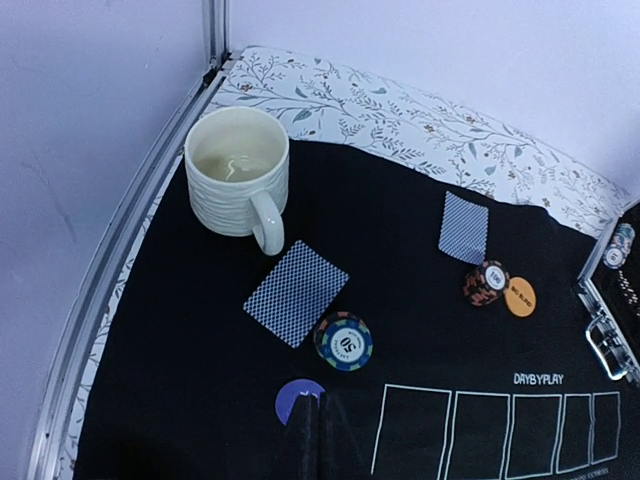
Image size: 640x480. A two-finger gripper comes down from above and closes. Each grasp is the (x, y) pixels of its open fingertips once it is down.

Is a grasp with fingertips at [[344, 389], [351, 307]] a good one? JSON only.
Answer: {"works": true}

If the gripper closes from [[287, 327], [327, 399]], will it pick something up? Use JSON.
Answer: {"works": false, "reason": "slips"}

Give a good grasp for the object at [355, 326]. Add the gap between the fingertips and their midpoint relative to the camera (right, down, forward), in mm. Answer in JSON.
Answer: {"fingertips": [[316, 311], [358, 379]], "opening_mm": 69, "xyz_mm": [17, 93, 279]}

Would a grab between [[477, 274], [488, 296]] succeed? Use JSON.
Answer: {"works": false, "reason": "too_narrow"}

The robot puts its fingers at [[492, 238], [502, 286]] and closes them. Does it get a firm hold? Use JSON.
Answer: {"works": false, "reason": "finger_hits_object"}

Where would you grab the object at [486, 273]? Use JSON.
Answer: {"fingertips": [[469, 261], [495, 309]]}

